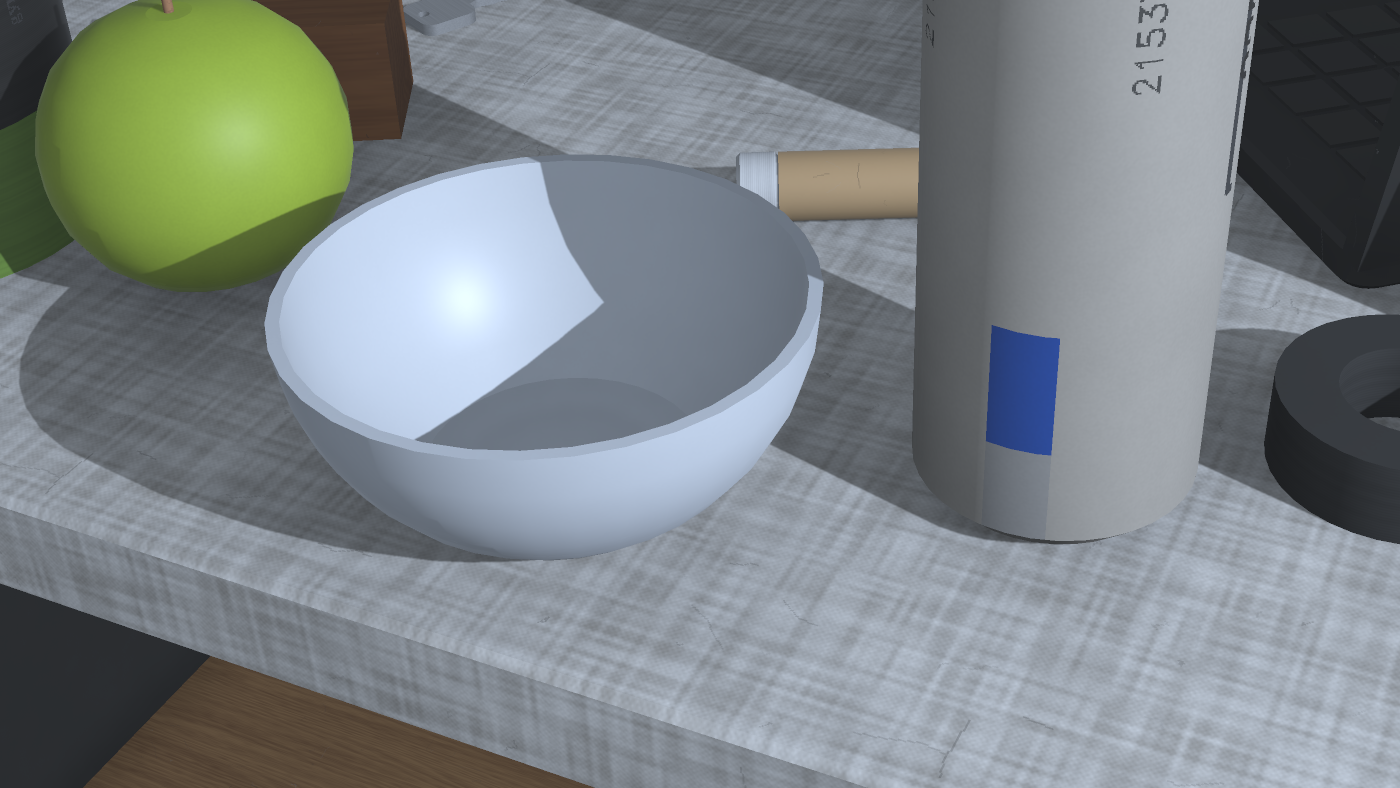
What depth would a depth sensor at the camera report for the bowl located at (548, 348) (centimetres)?
47.1
What depth would a depth sensor at the camera report for the spot at (1169, 297) (centimetres)?
38.2
What depth would a depth sensor at the camera report for the key located at (442, 15) (centimetres)?
63.8
What depth would a depth sensor at the camera report for the spot at (36, 197) (centimetres)?
52.5
What depth would a depth sensor at the camera report for the spot at (11, 65) (centimetres)?
50.6
What depth would a depth sensor at the camera report for the spot at (91, 488) (centimetres)?
45.1
How much extra distance from the camera does the spot at (355, 719) have compared with the spot at (742, 275) (centimetres)?
79.9
How far does the camera sit from the spot at (416, 52) (centimetres)?
62.6
